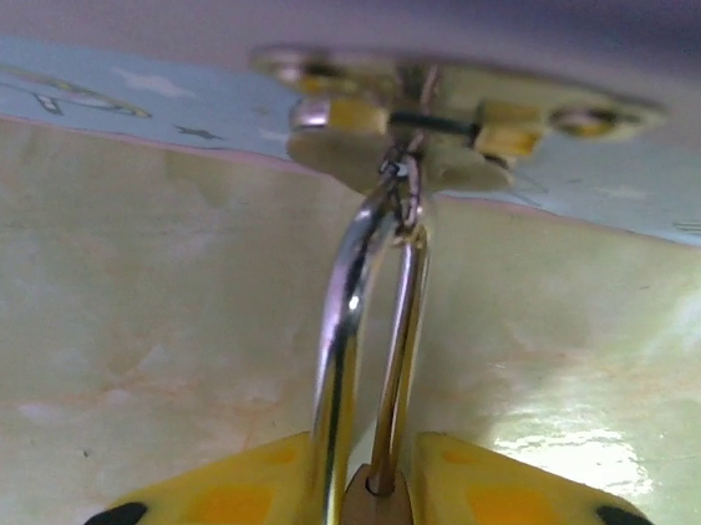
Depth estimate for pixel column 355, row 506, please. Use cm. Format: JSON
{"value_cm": 8.3}
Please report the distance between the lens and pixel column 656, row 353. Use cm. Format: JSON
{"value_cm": 9.3}
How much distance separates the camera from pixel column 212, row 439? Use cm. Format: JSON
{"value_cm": 9.3}
